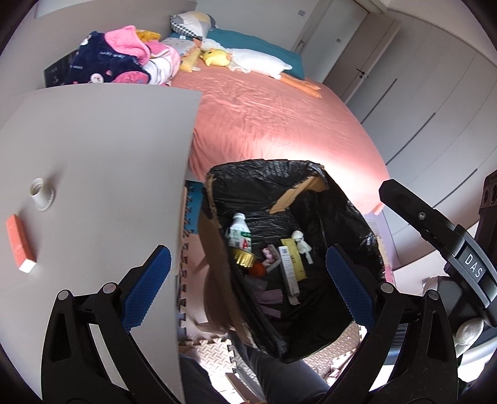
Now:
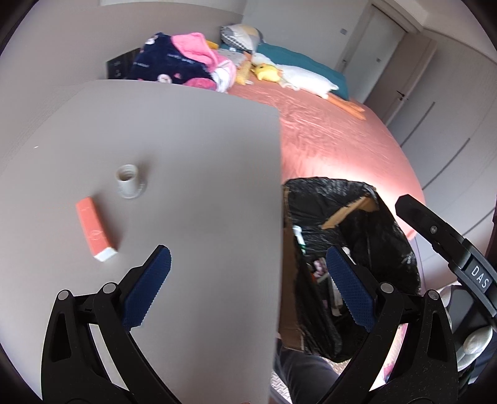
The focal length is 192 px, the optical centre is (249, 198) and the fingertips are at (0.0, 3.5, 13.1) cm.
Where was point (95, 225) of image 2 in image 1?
[18, 240]
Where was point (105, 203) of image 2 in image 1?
[27, 218]
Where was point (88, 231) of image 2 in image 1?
[14, 246]
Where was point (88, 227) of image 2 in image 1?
[13, 243]
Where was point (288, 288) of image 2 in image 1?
[225, 283]
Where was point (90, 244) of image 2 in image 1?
[15, 258]
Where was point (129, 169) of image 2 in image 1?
[39, 183]
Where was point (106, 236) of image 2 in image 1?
[24, 249]
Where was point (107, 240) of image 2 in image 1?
[26, 252]
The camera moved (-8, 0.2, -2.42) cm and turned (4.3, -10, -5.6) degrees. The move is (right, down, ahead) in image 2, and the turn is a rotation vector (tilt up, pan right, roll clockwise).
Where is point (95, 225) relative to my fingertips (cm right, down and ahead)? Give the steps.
Match in image 1: (18, 240)
Lens distortion: too large to triangulate
Depth by eye ≈ 13.6 cm
Right of the camera ≈ -14.5 cm
Down from the camera ≈ 2.6 cm
Offset = (right, down, depth) - fingertips = (-14.5, 2.6, 13.6) - (0.0, 3.5, 13.1) = (-14.5, -0.9, 0.5) cm
Between the fingers? no
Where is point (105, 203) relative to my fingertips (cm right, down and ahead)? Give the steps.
Match in image 1: (27, 218)
Lens distortion: too large to triangulate
Depth by eye ≈ 16.9 cm
Right of the camera ≈ -16.1 cm
Down from the camera ≈ 0.5 cm
Offset = (right, down, depth) - fingertips = (-16.1, 0.5, 16.9) - (0.0, 3.5, 13.1) = (-16.1, -3.0, 3.8) cm
Between the fingers? no
